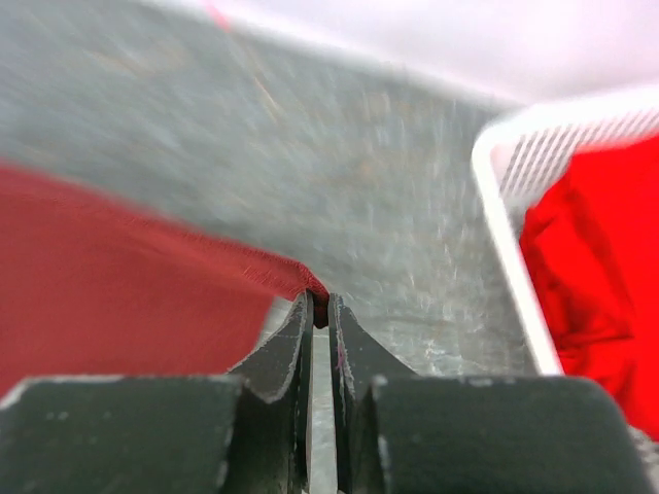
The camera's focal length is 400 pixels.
From the look of it, point <437, 53> is 0.460 m from the camera.
Point <375, 325> is at a depth of 0.405 m.
Going straight from point <375, 325> to point <401, 262> covers 0.072 m.
Comparing point <363, 75> with point <401, 262>, the nearer to the camera is point <401, 262>.
The distance between the lens and point <268, 16> is 0.518 m.
From the look of it, point <116, 146> is 0.489 m from the camera.
Point <85, 327> has a depth from the camera of 0.364 m.
